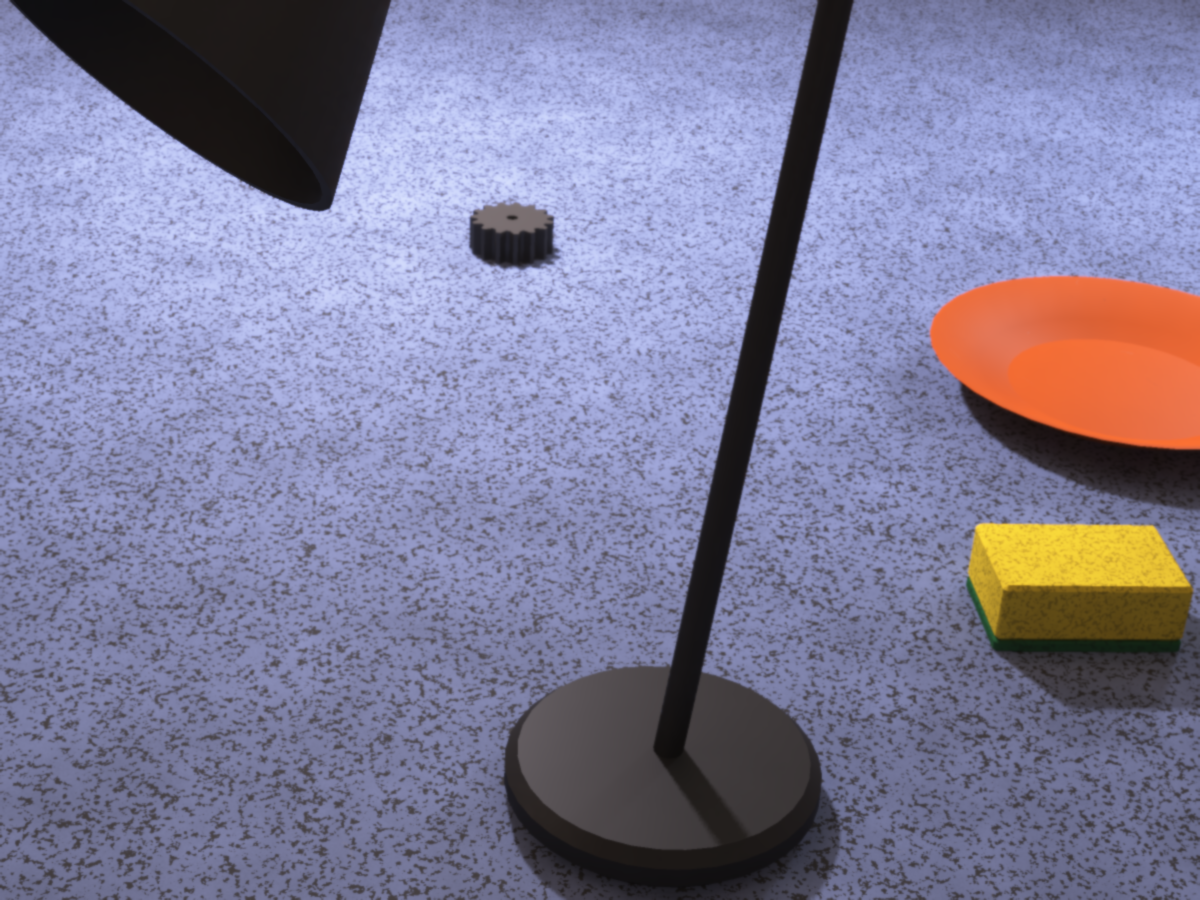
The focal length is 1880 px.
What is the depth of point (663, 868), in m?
0.68
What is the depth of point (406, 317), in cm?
111.2
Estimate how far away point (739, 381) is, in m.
0.68
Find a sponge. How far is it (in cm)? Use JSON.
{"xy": [1077, 588], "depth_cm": 82.3}
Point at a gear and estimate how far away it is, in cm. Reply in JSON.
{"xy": [511, 233], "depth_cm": 118.0}
